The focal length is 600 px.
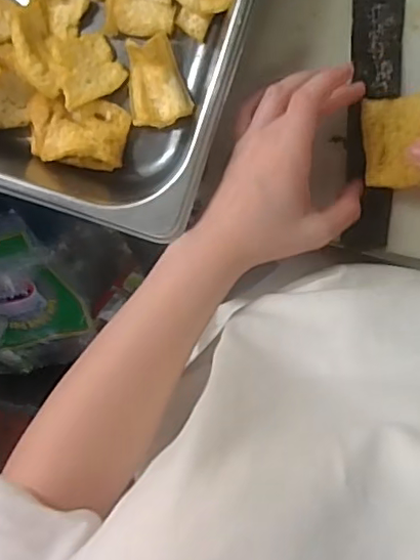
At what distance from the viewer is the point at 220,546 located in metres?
0.20

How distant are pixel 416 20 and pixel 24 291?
62.6 cm

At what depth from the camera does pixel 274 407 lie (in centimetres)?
26.9

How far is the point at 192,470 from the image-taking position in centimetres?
22.3

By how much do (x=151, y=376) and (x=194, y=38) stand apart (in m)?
0.24

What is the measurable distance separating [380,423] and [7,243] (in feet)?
2.05

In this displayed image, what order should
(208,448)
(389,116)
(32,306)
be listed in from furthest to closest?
(32,306) > (389,116) > (208,448)

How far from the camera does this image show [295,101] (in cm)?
34.8

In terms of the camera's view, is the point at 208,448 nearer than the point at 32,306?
Yes

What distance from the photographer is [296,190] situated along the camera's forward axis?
36.5cm

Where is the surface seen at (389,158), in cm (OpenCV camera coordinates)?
(11.8, -8.1, 38.9)

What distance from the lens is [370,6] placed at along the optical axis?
15.58 inches

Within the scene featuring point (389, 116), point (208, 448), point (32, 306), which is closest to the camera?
point (208, 448)

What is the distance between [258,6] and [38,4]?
156 millimetres

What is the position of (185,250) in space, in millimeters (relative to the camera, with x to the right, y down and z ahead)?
(-15, -20, 379)

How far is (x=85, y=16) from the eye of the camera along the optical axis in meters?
0.43

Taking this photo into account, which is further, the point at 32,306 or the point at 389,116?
the point at 32,306

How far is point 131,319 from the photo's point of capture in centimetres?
37.2

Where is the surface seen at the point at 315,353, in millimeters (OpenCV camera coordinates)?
(57, 39, 324)

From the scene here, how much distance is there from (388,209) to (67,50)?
25.0 centimetres

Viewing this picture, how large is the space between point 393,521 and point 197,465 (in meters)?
0.07

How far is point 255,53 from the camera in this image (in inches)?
16.16
